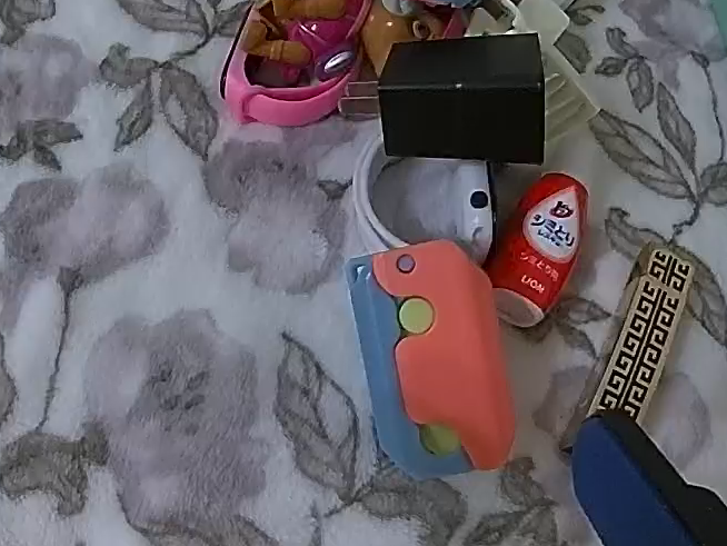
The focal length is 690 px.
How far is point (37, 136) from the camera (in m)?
0.256
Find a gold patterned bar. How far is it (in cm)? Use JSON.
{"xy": [640, 345], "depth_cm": 20.3}
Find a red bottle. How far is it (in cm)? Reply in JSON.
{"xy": [540, 250], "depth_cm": 21.0}
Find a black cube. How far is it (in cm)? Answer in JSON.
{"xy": [462, 100], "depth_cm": 19.3}
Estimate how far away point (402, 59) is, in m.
0.211
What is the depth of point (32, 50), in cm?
27.6
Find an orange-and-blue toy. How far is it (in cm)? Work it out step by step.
Location: (435, 361)
Edges: (367, 371), (502, 348)
Apparent span = √((502 − 367)² + (371 − 348)²) = 137 px
True span ≈ 4.0 cm
Depth = focal length × true span ÷ apparent span = 690 × 4.0 ÷ 137 = 20.1 cm
